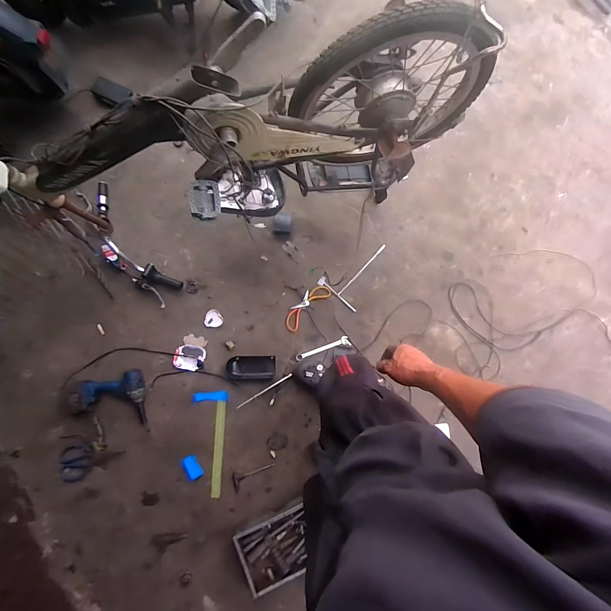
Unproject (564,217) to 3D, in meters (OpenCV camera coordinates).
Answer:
(1.123, -0.382, 1.416)

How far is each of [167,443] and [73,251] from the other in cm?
79.4

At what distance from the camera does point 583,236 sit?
55.00 inches

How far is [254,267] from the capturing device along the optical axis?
141.1 cm

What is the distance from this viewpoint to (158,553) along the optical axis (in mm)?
1182

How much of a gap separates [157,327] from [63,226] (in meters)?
0.49

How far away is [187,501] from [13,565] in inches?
21.89

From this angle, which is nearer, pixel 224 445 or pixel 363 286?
pixel 224 445

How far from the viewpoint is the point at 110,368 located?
138.4 cm

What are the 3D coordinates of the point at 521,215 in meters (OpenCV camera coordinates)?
(0.942, -0.390, 1.420)

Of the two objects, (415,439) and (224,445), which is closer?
(415,439)

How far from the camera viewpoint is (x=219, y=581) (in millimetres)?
1172

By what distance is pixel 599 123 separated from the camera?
148.7cm

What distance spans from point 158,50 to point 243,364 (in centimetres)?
143.0

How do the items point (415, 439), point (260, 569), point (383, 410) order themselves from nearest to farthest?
point (415, 439)
point (383, 410)
point (260, 569)

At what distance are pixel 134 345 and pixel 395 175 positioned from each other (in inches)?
49.13

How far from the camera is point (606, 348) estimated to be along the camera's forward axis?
1.31m

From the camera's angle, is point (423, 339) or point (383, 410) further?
point (423, 339)

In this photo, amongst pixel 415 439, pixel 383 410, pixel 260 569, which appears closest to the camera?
pixel 415 439

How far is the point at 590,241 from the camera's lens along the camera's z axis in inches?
54.76

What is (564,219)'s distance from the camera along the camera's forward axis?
141.4cm

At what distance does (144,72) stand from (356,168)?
3.732 ft

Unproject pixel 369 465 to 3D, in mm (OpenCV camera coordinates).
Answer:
(93, 230, 471)
